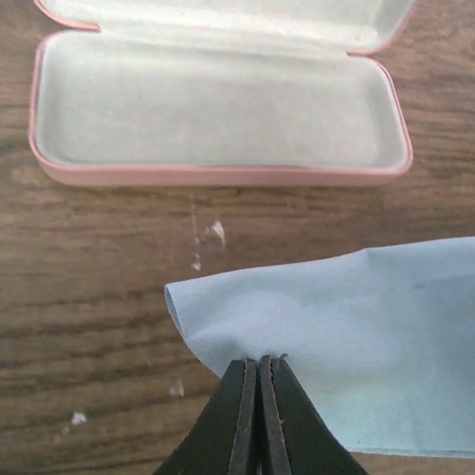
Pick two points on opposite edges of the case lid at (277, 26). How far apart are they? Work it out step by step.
Physical span ≈ 14.1 cm
Endpoints: (98, 26), (402, 26)
Span in pixels = 402 - 98 = 304 px
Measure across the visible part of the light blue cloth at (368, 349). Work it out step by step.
Physical span ≈ 6.2 cm
Endpoints: (366, 249), (372, 452)
Span in pixels = sqrt((372 - 366)^2 + (452 - 249)^2) = 203 px
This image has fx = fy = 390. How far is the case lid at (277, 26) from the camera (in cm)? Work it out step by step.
Depth = focal length * physical span / span in pixels = 390 * 14.1 / 304 = 18.1 cm
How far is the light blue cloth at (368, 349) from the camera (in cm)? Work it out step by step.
Depth = focal length * physical span / span in pixels = 390 * 6.2 / 203 = 11.9 cm
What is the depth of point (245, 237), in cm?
16.6
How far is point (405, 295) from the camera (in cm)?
12.0
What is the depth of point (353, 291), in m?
0.116
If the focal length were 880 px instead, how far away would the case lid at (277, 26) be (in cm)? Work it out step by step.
Depth = focal length * physical span / span in pixels = 880 * 14.1 / 304 = 40.8 cm
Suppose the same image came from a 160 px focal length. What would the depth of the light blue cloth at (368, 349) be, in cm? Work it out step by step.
Depth = focal length * physical span / span in pixels = 160 * 6.2 / 203 = 4.9 cm
